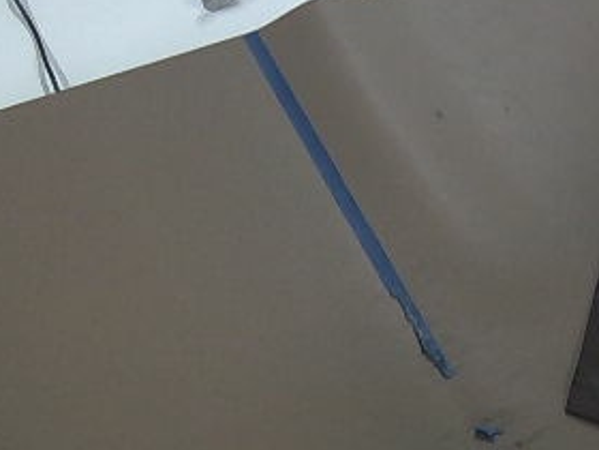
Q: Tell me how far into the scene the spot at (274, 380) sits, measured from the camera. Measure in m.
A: approximately 0.511 metres
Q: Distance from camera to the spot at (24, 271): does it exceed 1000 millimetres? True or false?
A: false
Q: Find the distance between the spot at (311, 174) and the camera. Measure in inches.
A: approximately 22.9 inches
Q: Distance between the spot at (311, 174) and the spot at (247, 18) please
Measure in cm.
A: approximately 24.7 centimetres
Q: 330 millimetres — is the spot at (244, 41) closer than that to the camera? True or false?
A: false
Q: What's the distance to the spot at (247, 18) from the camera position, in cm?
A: approximately 78.7 centimetres
